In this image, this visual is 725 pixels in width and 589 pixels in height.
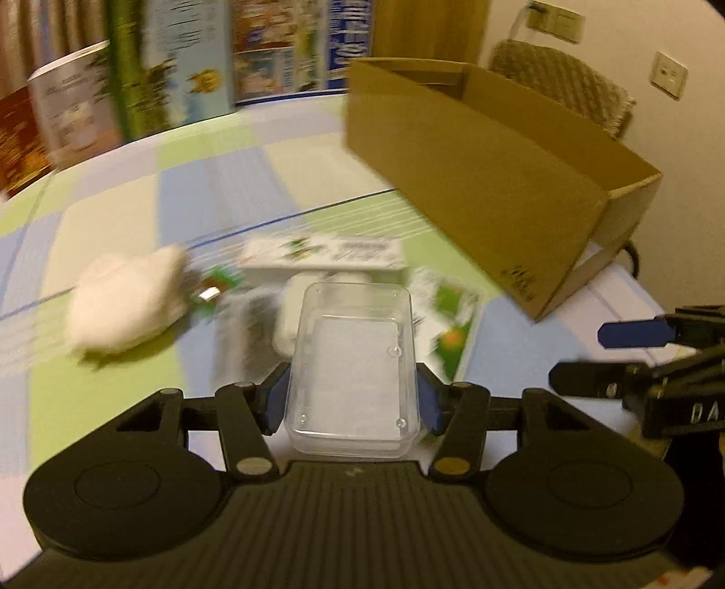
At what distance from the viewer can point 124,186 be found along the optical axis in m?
0.351

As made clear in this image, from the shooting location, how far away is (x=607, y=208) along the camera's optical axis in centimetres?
16.7

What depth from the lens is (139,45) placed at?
32.9 centimetres

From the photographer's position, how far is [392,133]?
1.089 ft

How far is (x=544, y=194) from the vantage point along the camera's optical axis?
0.669 ft

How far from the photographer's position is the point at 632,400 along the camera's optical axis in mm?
97

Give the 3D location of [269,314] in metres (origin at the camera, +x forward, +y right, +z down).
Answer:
(0.219, -0.056, 0.017)

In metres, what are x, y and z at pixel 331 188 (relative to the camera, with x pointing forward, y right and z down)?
(0.368, -0.026, -0.112)

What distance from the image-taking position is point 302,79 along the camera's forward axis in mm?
557

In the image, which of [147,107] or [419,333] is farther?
[147,107]

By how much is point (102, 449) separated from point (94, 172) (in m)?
0.511

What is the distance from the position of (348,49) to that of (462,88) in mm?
253

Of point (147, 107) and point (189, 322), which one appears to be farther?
point (147, 107)

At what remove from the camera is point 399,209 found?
0.351m

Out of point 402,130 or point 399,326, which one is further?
point 402,130

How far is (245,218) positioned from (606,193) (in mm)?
309

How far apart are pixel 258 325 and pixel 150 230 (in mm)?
191
